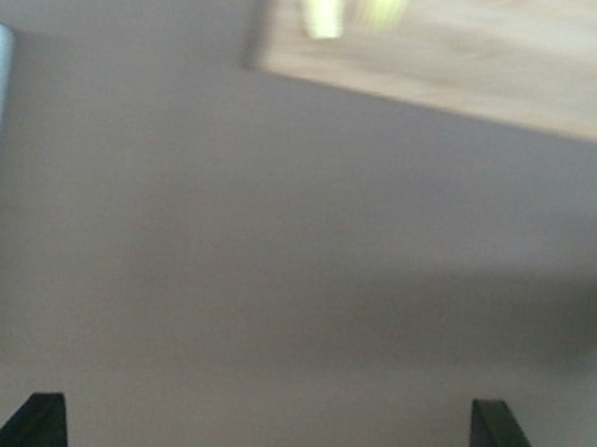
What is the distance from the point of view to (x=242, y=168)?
525 mm

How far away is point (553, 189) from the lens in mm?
602

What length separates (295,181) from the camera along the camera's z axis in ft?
1.768

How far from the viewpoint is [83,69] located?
1.550ft

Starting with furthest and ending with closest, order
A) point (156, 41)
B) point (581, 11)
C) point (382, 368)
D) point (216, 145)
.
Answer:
point (382, 368), point (581, 11), point (216, 145), point (156, 41)

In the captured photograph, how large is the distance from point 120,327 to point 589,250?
422 mm

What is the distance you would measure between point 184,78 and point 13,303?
209mm

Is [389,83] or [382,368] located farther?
[382,368]

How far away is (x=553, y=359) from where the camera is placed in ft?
2.176

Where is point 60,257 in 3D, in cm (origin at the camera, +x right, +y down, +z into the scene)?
(-17.6, 2.4, 51.2)

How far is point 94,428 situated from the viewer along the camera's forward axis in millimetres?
565

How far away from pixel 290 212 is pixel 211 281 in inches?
3.28

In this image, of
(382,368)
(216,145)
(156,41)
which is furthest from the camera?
(382,368)

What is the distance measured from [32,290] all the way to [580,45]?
47.8cm

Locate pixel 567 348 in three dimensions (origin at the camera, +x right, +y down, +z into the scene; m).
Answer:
(0.261, 0.121, 0.664)

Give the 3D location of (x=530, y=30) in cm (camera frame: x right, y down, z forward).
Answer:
(18.8, -15.6, 54.0)

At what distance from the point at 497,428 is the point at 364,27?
0.410 meters

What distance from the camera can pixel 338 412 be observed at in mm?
619

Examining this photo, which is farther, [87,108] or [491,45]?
[491,45]

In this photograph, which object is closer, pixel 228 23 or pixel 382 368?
pixel 228 23

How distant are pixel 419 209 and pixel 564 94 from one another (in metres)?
0.157

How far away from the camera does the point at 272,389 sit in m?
0.595

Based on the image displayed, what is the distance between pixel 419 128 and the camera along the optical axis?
551mm
